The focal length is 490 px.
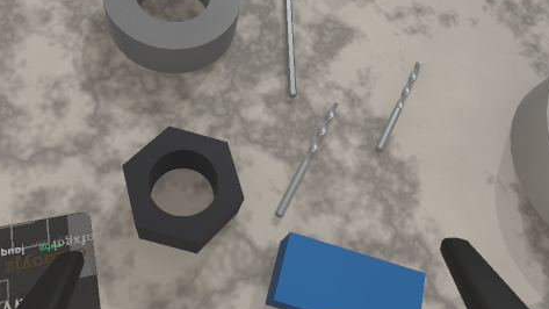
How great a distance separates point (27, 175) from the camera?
0.181 metres

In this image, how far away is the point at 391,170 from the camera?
0.211 m

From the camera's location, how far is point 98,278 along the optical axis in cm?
17.3

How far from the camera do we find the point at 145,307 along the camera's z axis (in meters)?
0.173

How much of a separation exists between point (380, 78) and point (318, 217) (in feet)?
0.243

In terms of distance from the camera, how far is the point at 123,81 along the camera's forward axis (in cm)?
20.2

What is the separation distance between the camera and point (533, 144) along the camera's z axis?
21.2 cm

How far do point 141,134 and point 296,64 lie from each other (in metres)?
0.076

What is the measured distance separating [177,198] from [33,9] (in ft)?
0.347

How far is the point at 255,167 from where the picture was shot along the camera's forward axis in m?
0.200

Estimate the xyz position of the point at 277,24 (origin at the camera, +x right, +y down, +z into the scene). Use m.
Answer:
(0.002, -0.061, 0.227)

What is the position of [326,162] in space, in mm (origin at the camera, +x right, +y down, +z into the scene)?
(22, 3, 207)

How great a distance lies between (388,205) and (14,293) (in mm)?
144

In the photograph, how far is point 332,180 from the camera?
0.670 ft
